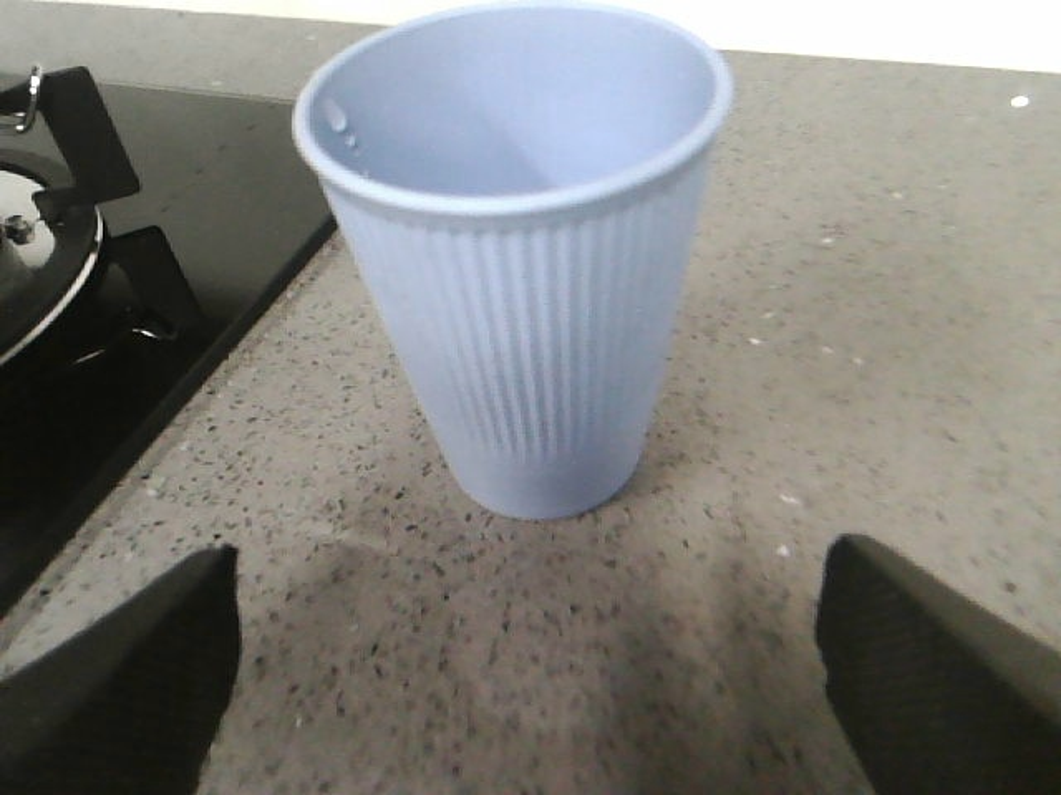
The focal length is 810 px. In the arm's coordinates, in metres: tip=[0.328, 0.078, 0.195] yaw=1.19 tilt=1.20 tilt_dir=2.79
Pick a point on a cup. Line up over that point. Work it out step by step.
Cup: at (466, 222)
Where the gripper would land: below the picture
Error right in the picture ≈ -0.008 m
Error up in the picture ≈ 0.049 m
Picture right, in the arm's axes = (cos(yaw), sin(yaw)) = (cos(1.19), sin(1.19)) = (0.372, 0.928)
Picture up, in the arm's axes = (-sin(yaw), cos(yaw)) = (-0.928, 0.372)
Move = error right * picture right + error up * picture up = -0.008 * (0.372, 0.928) + 0.049 * (-0.928, 0.372) = (-0.048, 0.011) m
Target = tip + move = (0.328, 0.078) + (-0.048, 0.011) = (0.280, 0.089) m
Distance to move = sqrt((-0.048)^2 + 0.011^2) = 0.049 m
Lined up before the move (within 0.02 m)? 0.049 >= 0.02, so no
